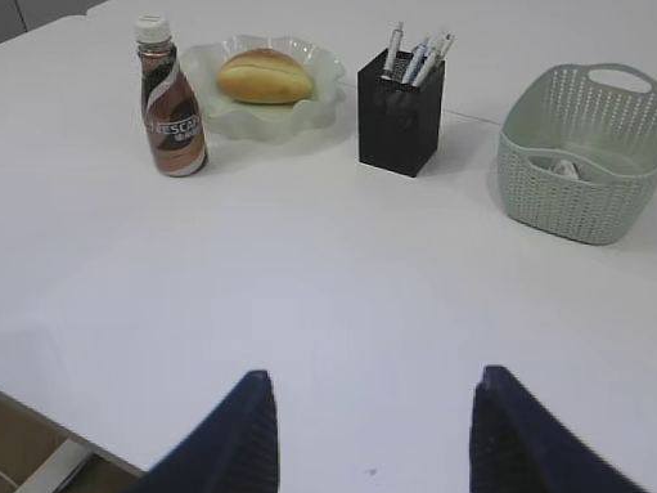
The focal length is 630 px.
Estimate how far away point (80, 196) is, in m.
0.66
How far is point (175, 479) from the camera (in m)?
0.08
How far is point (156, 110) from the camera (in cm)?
64.2
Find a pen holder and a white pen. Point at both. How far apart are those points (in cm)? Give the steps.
Pen holder: at (399, 116), depth: about 66.3 cm
White pen: at (399, 30), depth: about 71.0 cm
Difference across the image: about 10.6 cm
Depth difference = 71.0 - 66.3 = 4.7 cm
Total distance = sqrt(difference across the image^2 + depth difference^2) = sqrt(10.6^2 + 4.7^2) = 11.6 cm
